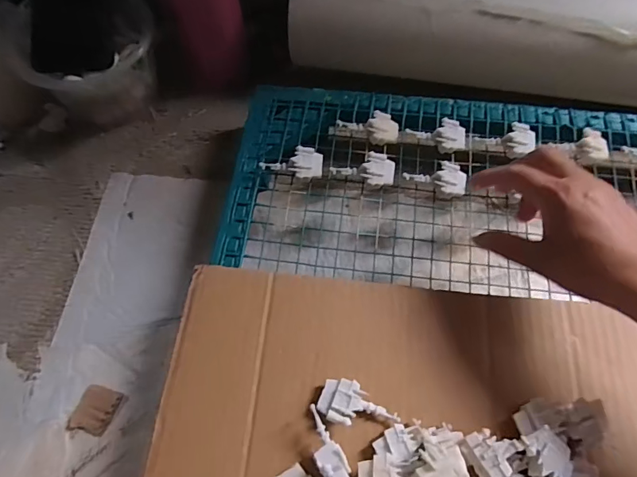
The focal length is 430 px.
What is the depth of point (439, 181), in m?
0.369
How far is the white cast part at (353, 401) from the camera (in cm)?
29.6
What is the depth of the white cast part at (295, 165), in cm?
37.7
